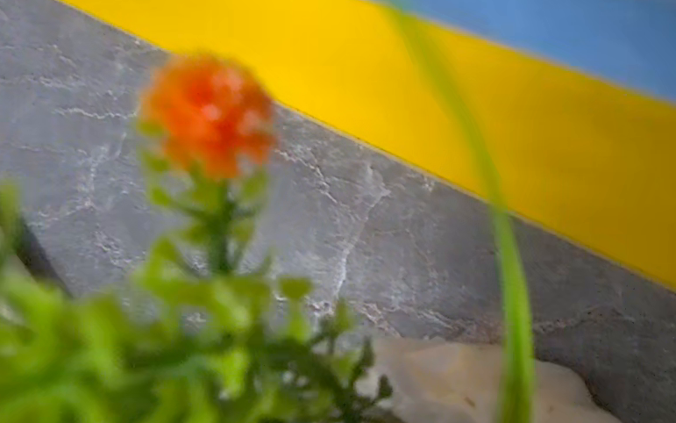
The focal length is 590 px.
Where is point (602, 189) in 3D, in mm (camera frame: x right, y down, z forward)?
(71, -7, 150)

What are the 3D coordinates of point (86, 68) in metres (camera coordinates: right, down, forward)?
(-0.104, -0.057, 0.320)

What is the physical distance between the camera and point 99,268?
0.284 meters

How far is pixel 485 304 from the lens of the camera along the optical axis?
172mm

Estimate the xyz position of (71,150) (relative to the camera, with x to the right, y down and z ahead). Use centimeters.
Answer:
(-11.0, -2.2, 31.3)

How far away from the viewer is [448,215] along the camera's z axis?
187 mm

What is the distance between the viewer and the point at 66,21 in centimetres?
33.7

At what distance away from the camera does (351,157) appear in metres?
0.216

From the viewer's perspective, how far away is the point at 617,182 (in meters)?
0.147

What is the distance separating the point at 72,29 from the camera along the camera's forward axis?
33.3cm

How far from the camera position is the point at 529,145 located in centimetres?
16.6

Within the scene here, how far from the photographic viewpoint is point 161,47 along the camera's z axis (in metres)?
0.286
